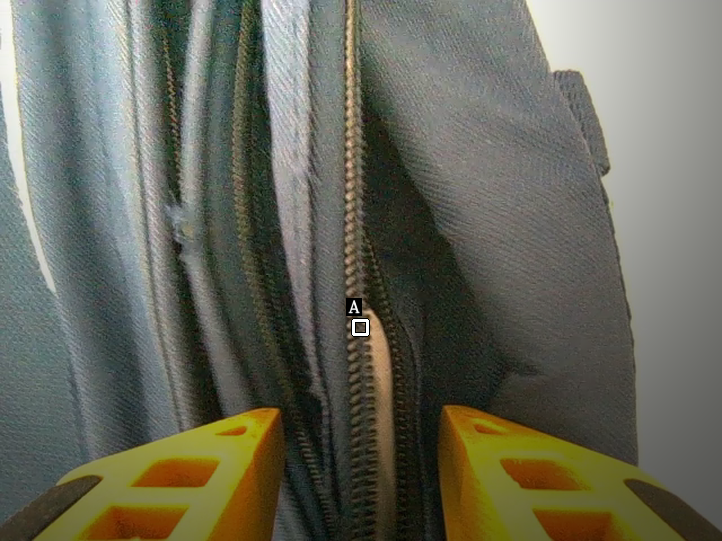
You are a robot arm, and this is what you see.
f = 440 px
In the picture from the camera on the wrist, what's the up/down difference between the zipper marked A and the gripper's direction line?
3.0 cm up.
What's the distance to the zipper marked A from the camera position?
Approx. 7.8 cm.
